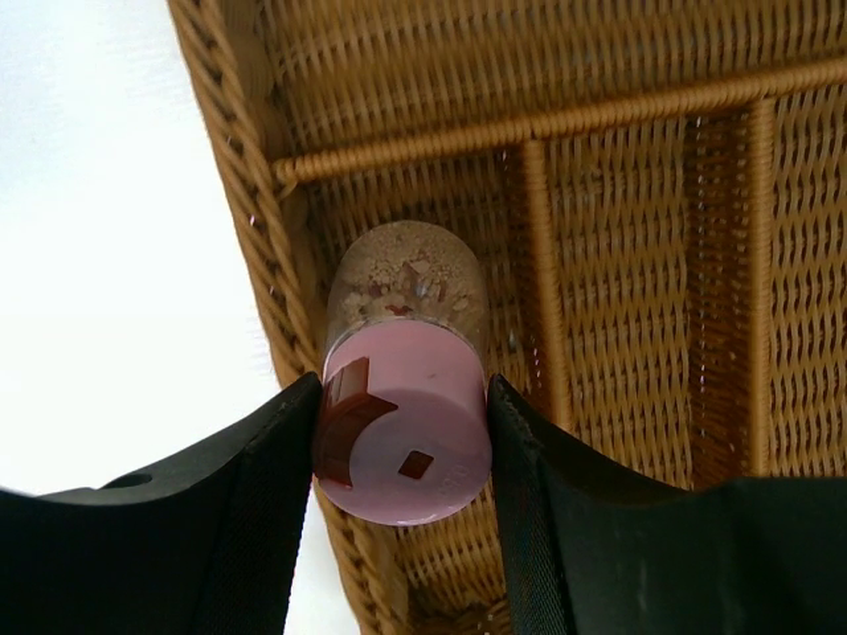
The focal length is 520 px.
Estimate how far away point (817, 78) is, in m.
0.174
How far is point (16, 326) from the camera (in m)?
0.246
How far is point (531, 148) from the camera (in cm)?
17.9
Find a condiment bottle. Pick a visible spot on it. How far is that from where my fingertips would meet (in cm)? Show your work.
Where the fingertips would meet: at (402, 380), depth: about 14.9 cm
Condiment bottle: at (401, 450), depth: about 12.5 cm
Ahead = object depth - fingertip depth = 12.5 - 14.9 = -2.4 cm
Right of the fingertips: about 0.1 cm
Down from the fingertips: about 1.4 cm
Total distance = sqrt(ahead^2 + right^2 + down^2) = sqrt((-2.4)^2 + 0.1^2 + 1.4^2) = 2.8 cm
